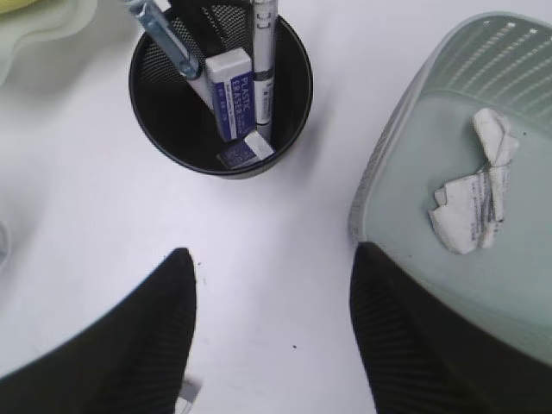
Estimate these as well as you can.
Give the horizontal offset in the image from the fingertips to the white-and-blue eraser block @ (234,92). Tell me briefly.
Just about 1.7 centimetres left.

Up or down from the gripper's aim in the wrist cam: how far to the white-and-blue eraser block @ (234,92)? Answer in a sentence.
I'd say 3.2 centimetres up.

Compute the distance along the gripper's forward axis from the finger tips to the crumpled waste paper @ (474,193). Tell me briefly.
Something like 14.8 centimetres.

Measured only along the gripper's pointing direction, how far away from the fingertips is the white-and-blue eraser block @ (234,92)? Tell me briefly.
10.6 centimetres or so.

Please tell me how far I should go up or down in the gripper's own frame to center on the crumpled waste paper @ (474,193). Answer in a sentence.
The gripper should go 4.3 centimetres down.

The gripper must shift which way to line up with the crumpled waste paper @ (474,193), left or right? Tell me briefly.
From what I can see, right.

